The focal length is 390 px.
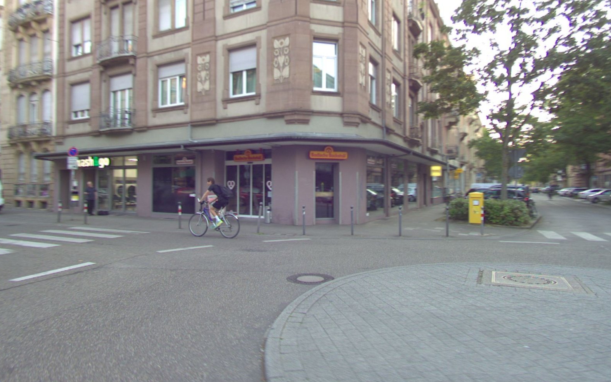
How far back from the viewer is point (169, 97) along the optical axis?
58.9 feet

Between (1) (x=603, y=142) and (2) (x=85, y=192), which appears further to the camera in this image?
(1) (x=603, y=142)

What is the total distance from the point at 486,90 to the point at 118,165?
62.1ft

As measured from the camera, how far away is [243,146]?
47.3ft

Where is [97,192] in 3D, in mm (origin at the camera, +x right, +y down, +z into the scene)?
(-10918, 102, 19775)

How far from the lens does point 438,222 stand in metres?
18.0

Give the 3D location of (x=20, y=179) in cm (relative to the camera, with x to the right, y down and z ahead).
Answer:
(-1835, -70, 2389)

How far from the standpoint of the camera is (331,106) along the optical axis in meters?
15.0

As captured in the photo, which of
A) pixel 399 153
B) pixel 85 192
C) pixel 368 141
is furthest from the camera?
pixel 85 192

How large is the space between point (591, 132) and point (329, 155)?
113ft

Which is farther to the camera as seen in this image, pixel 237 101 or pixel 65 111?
pixel 65 111

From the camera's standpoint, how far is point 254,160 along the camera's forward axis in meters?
15.8

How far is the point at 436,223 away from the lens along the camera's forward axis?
55.1 feet

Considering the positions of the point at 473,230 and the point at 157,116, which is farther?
the point at 157,116

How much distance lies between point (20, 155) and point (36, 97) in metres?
3.90

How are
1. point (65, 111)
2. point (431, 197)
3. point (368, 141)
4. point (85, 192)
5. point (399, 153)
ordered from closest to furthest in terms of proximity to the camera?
point (368, 141) → point (399, 153) → point (85, 192) → point (65, 111) → point (431, 197)

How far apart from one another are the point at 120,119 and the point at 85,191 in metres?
3.97

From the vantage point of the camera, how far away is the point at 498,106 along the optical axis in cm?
1956

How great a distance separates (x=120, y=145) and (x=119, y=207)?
183 inches

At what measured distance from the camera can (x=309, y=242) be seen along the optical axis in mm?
11015

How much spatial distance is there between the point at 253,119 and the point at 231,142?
1.65 m

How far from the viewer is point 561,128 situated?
38186 millimetres

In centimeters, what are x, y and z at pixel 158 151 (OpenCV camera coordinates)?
(-634, -166, 1633)
